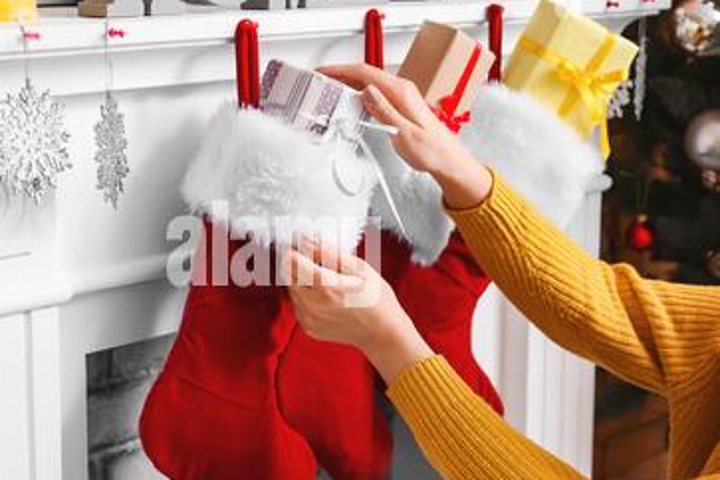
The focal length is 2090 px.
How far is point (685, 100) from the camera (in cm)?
273.3
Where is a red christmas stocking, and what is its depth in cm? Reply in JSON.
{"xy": [248, 320], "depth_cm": 211.4}
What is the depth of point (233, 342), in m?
2.12
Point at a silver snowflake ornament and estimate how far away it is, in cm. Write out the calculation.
Location: (30, 143)
Edge pixels: (26, 78), (36, 203)
Apparent size = sqrt((36 - 26)**2 + (203 - 78)**2) = 125 px
Actual size ~ 11.4 cm
Distance from the camera = focal length * actual size / apparent size = 2090 * 11.4 / 125 = 190.6 cm
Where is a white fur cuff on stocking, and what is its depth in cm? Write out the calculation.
Location: (278, 181)
Edge pixels: (195, 157), (367, 205)
Apparent size = sqrt((367 - 195)**2 + (205 - 157)**2) = 179 px
Actual size ~ 17.4 cm
Distance from the camera = focal length * actual size / apparent size = 2090 * 17.4 / 179 = 203.2 cm
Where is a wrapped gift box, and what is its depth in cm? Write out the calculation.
Location: (570, 66)
Edge pixels: (532, 18), (607, 153)
Apparent size = sqrt((607 - 532)**2 + (153 - 18)**2) = 154 px
Actual size ~ 16.8 cm
Distance from the camera = focal length * actual size / apparent size = 2090 * 16.8 / 154 = 228.0 cm
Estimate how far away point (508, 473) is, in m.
1.95
